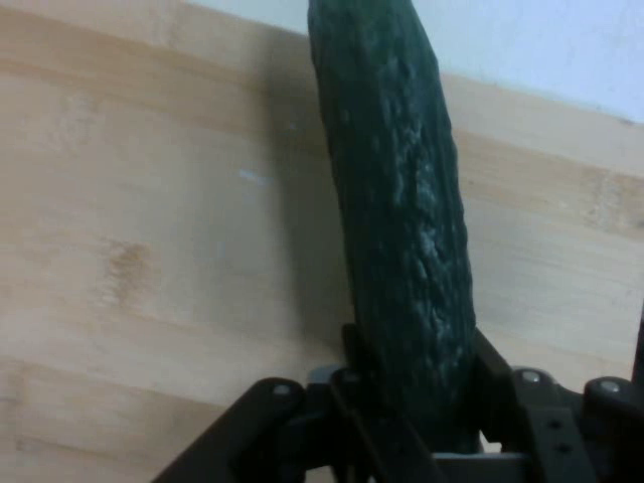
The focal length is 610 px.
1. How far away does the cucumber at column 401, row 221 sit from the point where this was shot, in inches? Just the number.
5.5
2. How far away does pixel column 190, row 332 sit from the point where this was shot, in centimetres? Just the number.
21.5
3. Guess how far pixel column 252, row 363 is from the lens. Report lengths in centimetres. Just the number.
21.6
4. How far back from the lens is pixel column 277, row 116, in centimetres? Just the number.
22.4
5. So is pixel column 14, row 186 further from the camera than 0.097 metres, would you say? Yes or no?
Yes.
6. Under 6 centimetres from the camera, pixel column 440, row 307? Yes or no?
No.
